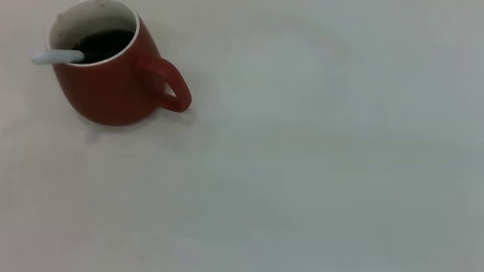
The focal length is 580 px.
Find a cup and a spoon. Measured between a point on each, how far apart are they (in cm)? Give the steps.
Cup: pixel (114, 91), depth ≈ 52.2 cm
Spoon: pixel (55, 57), depth ≈ 49.1 cm
Difference in the image plane ≈ 4.5 cm
Depth difference = 52.2 - 49.1 = 3.1 cm
Distance = √(difference in the image plane² + depth difference²) = √(4.5² + 3.1²) = 5.5 cm
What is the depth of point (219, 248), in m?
0.512
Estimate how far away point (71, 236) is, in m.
0.516
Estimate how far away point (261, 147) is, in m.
0.564
